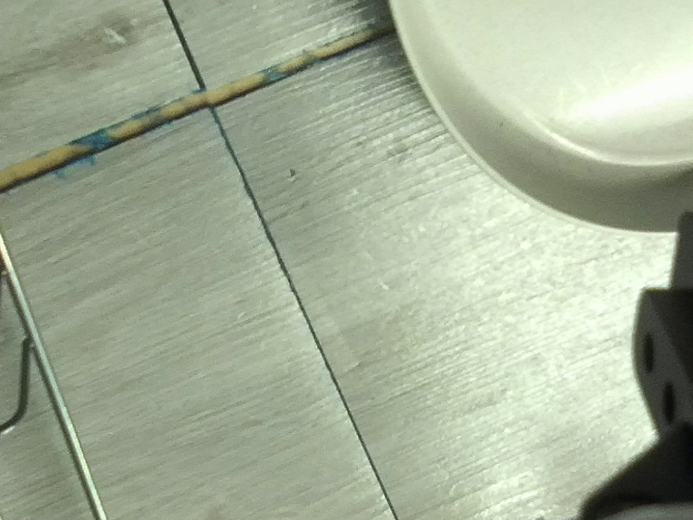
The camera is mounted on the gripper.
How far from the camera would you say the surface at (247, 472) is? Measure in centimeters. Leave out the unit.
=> 37.9
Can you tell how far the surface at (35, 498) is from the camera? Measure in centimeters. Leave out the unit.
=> 35.5
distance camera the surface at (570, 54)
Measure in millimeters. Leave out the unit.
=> 324
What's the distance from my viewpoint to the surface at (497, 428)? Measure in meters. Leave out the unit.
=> 0.408
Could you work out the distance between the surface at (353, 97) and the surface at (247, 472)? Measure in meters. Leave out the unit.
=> 0.155
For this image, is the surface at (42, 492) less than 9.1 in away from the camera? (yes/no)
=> no
